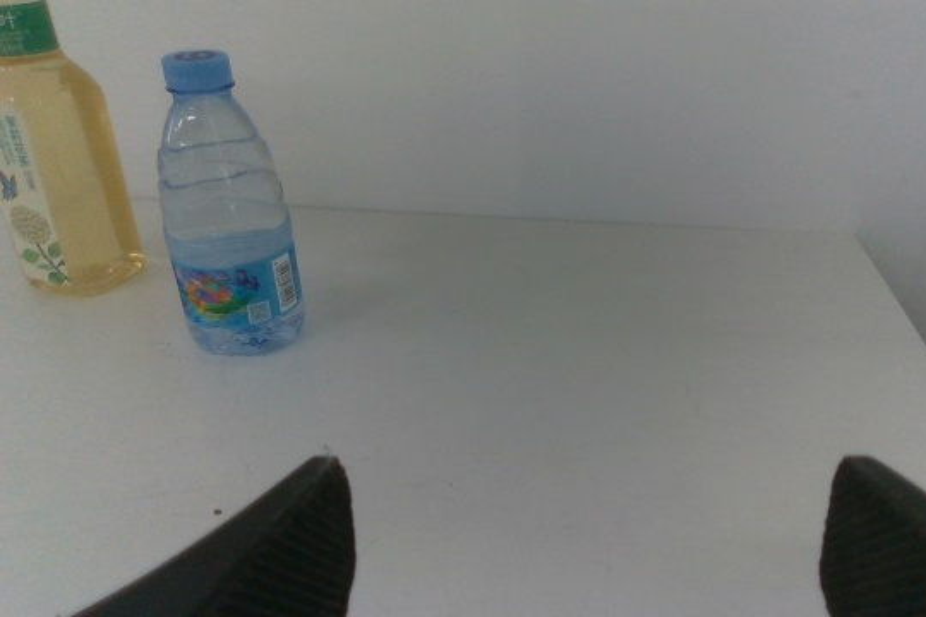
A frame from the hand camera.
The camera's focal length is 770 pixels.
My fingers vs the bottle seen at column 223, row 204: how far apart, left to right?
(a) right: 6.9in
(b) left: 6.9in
b
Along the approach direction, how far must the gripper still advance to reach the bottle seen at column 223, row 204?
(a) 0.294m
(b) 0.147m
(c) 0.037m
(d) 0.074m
a
